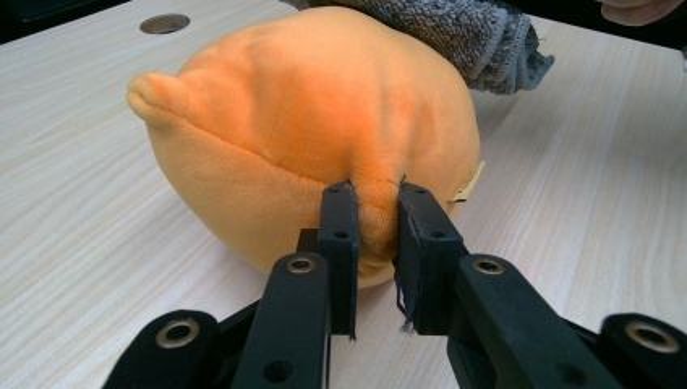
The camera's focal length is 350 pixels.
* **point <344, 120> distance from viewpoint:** 10 centimetres.
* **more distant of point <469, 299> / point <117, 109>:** Point <117, 109>.
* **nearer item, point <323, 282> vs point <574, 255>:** Point <323, 282>.
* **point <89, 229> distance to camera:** 19 centimetres.
